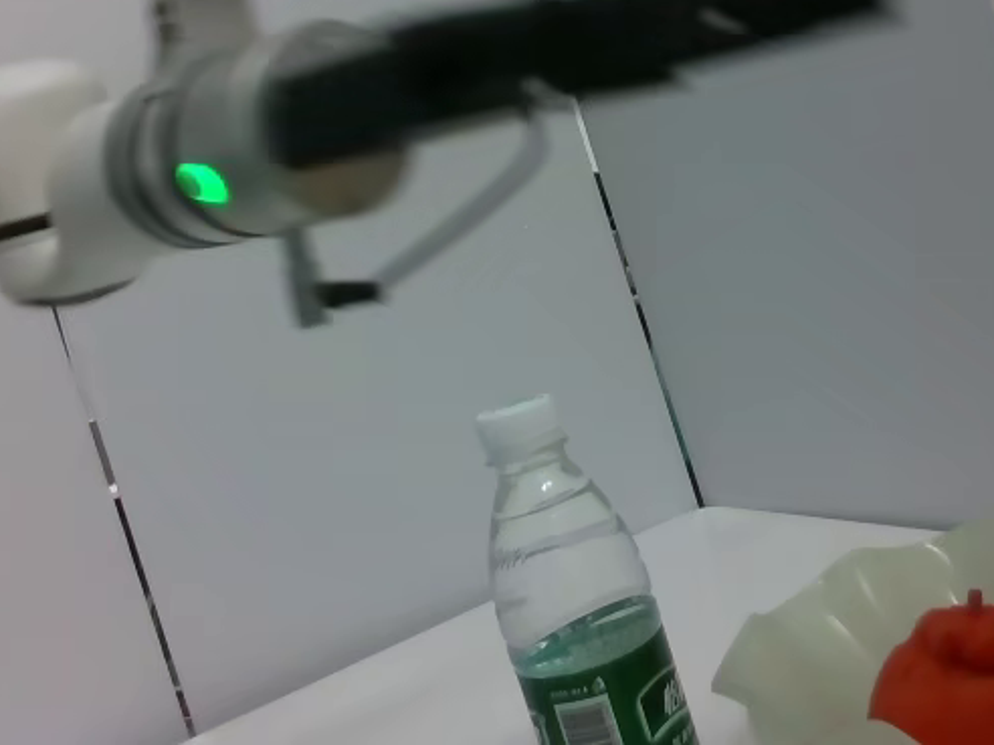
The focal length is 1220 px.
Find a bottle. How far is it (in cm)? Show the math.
Position in the image: (568, 626)
Endpoints: (495, 608), (643, 562)
Apparent size = √((643 − 495)² + (608 − 562)²) = 155 px
Physical size ≈ 6.0 cm
Distance from the camera = focal length × physical size ÷ apparent size = 1220 × 6.0 ÷ 155 = 47.2 cm
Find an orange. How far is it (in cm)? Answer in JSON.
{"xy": [968, 673], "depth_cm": 41.7}
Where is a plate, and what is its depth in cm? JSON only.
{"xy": [831, 634], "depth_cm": 51.9}
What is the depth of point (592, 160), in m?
0.966
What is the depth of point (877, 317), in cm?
73.8
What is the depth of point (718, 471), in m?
0.941
